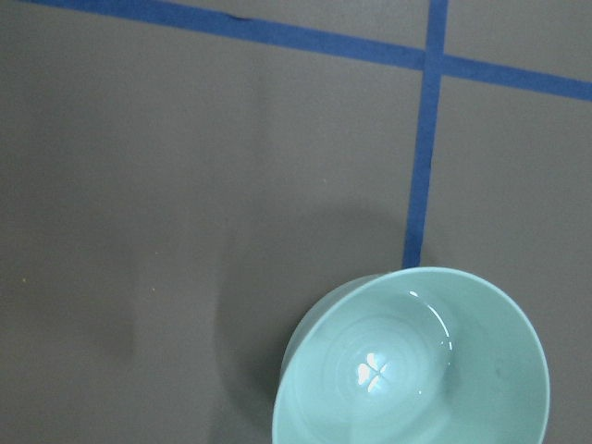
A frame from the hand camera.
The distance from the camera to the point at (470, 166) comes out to 21.6 centimeters.
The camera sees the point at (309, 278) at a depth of 20.4 centimeters.
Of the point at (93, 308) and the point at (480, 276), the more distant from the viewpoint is the point at (480, 276).
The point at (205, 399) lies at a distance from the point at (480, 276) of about 15.0 centimeters.
